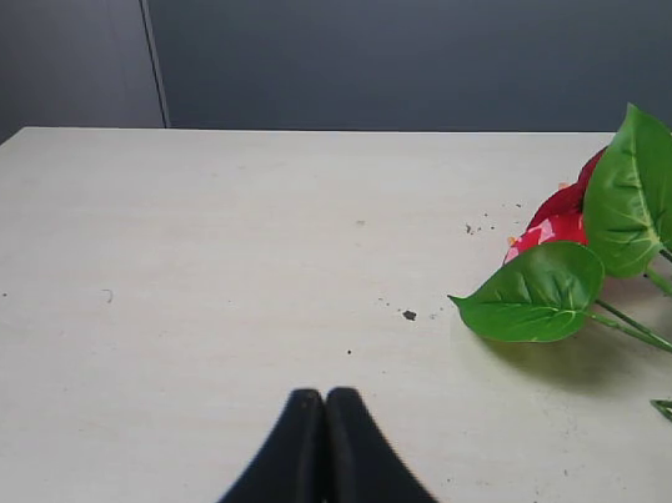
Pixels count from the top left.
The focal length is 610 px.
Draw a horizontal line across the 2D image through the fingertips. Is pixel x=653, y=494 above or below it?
Below.

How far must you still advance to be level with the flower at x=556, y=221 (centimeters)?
Roughly 26.8 cm.

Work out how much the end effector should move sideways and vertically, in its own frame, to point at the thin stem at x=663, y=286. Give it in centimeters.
Right by 21.2 cm; down by 7.0 cm.

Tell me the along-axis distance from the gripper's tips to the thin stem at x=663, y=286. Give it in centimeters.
Roughly 25.3 cm.

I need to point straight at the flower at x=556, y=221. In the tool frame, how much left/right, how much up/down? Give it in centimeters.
Right by 14.7 cm; down by 3.3 cm.

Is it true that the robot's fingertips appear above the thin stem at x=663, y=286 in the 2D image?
No.

